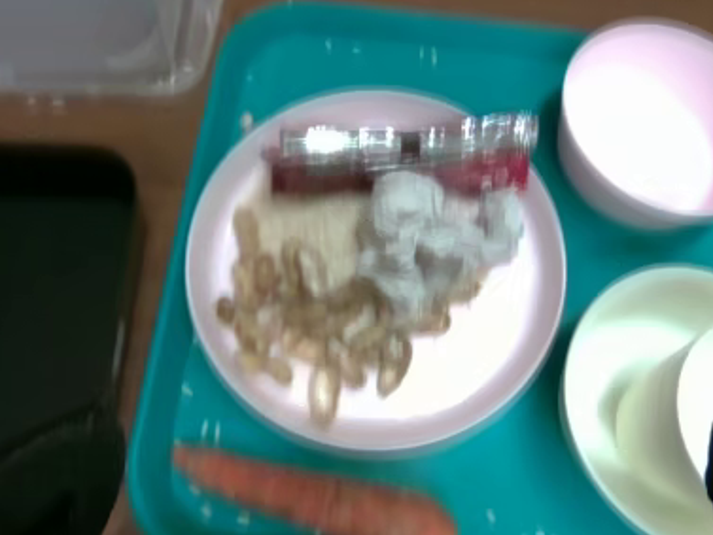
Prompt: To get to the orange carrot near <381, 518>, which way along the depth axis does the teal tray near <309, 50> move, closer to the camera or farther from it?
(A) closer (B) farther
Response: A

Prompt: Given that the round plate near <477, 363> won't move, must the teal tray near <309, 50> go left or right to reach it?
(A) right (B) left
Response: A

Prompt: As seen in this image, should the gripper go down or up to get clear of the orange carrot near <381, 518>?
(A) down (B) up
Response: B

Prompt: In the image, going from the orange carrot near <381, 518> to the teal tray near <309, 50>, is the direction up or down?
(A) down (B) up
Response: B

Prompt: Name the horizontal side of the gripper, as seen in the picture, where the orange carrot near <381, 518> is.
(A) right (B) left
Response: B

